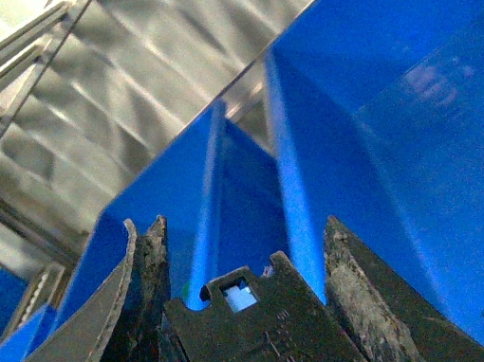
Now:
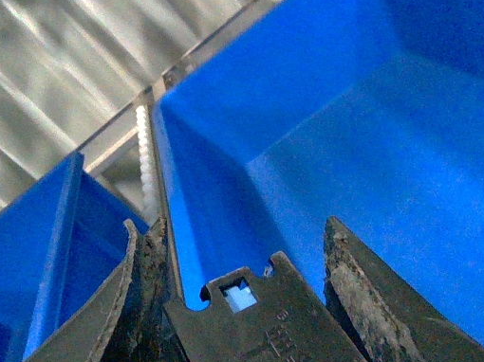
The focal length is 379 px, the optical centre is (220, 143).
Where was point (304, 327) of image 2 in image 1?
on the gripper
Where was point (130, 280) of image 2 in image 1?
on the gripper
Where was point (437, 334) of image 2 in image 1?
on the gripper
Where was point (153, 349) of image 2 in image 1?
on the gripper
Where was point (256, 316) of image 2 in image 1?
on the gripper
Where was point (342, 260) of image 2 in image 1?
on the gripper
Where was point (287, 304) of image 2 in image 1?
on the gripper
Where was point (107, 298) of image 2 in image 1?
on the gripper
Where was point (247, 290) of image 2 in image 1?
on the gripper
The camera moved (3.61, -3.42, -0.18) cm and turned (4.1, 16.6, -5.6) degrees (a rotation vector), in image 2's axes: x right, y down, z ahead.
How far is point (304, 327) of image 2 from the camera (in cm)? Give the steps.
Same point in image 1: it moves with the camera, so can't triangulate
Depth ≈ 7.2 cm
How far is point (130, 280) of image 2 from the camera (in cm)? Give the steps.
Same point in image 1: it moves with the camera, so can't triangulate
Depth ≈ 7.3 cm
